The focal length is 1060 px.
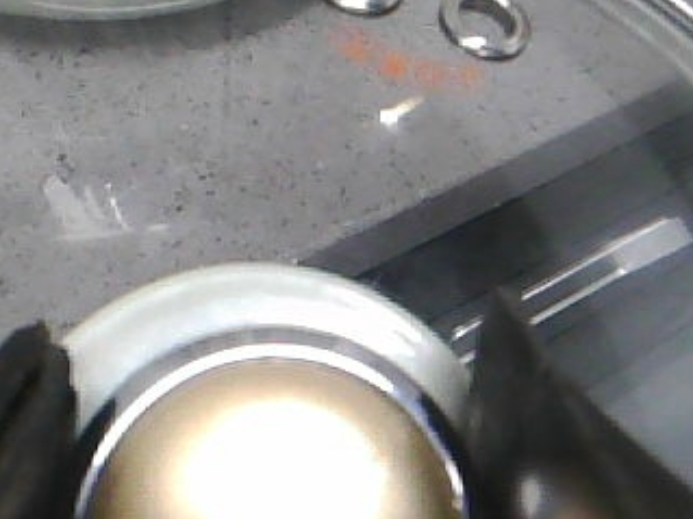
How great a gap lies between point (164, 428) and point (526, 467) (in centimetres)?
3.5

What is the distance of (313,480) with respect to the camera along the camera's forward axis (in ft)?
0.343

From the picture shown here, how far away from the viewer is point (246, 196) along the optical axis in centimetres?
32.6

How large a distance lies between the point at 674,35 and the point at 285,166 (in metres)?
0.158

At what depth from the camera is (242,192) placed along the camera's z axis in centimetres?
32.7

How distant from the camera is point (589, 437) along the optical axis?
97 mm

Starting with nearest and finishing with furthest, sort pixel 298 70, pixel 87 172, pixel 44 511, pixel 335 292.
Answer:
pixel 44 511, pixel 335 292, pixel 87 172, pixel 298 70

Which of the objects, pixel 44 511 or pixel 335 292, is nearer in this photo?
pixel 44 511

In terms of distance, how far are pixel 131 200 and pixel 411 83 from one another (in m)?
0.102

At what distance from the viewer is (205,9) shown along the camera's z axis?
1.171 feet

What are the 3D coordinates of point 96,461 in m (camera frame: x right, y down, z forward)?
(-0.024, 0.019, 0.104)

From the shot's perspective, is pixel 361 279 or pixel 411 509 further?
pixel 361 279

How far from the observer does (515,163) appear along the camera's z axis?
0.349 m

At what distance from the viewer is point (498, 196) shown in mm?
346

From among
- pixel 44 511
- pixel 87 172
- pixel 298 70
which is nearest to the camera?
pixel 44 511

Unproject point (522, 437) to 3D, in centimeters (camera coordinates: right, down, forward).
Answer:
(1.7, 1.7, 10.8)

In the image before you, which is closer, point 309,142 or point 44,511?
point 44,511

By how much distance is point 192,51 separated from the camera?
34.8 centimetres

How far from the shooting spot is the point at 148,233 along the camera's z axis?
316mm

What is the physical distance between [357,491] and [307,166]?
0.236 meters

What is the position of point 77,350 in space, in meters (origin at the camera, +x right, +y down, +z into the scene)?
(-0.030, 0.010, 0.117)

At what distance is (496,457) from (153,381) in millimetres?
36

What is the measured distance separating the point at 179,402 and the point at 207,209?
0.221 m
